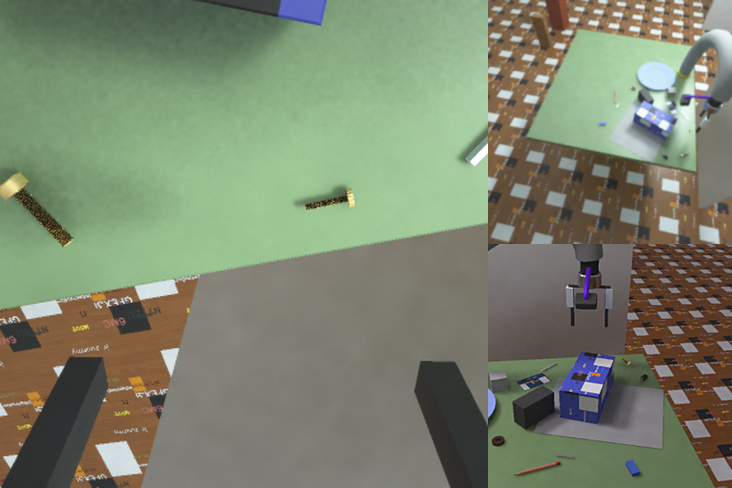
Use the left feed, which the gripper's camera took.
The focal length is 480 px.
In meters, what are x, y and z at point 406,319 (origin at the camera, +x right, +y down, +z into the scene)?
(0.210, 0.098, 0.625)

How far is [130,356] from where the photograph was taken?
1.19 metres

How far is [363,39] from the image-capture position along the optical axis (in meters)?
0.22

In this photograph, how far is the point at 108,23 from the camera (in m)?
0.22

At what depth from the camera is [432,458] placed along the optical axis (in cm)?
44.7

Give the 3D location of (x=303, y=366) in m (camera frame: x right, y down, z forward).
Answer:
(0.073, 0.151, 0.594)

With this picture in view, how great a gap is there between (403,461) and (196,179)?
1.163 feet

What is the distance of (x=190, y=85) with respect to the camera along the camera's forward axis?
23.0cm

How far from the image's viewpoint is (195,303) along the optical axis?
0.78 metres

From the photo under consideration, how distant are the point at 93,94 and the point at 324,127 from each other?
11.3 centimetres

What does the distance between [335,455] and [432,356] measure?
172 millimetres

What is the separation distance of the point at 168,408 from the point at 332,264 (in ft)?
1.15

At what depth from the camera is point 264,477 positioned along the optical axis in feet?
1.55

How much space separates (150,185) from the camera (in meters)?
0.26

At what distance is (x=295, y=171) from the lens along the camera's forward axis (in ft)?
0.81

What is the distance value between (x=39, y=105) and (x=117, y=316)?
950 millimetres

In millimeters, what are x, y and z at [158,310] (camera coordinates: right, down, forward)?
(-198, 154, 1121)
